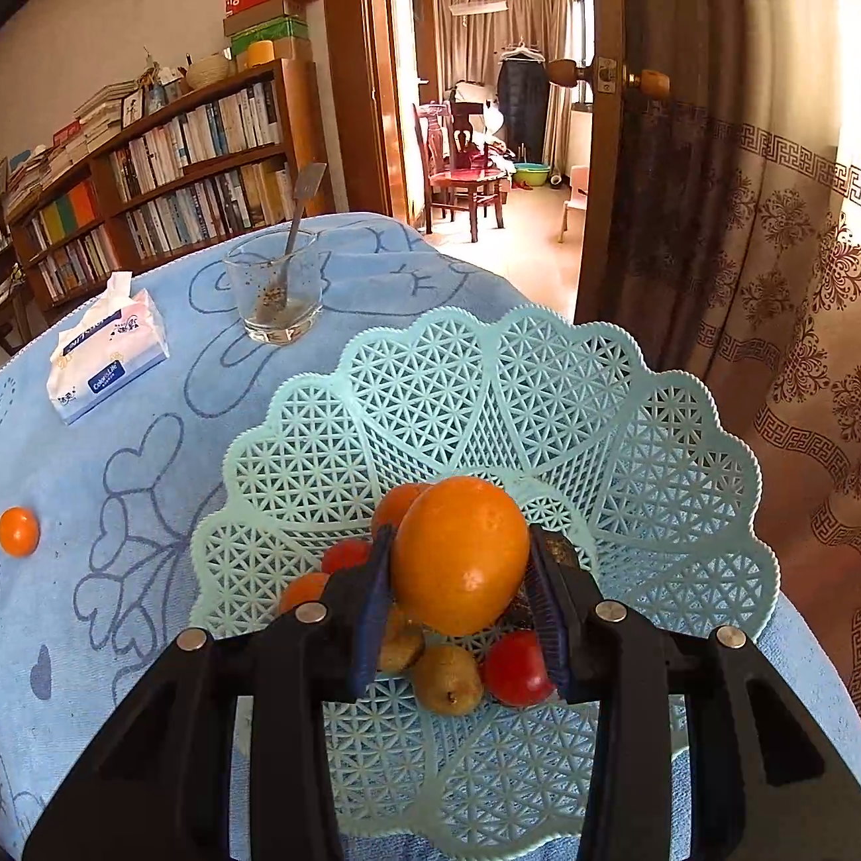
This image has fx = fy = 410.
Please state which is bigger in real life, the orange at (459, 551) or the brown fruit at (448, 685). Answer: the orange
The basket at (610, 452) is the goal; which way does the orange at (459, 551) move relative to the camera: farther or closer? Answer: farther
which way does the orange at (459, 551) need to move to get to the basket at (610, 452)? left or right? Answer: right
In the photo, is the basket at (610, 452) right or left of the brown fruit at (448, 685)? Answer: right
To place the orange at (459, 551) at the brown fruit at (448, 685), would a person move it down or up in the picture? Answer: down
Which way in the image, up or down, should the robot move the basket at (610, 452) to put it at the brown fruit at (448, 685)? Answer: down
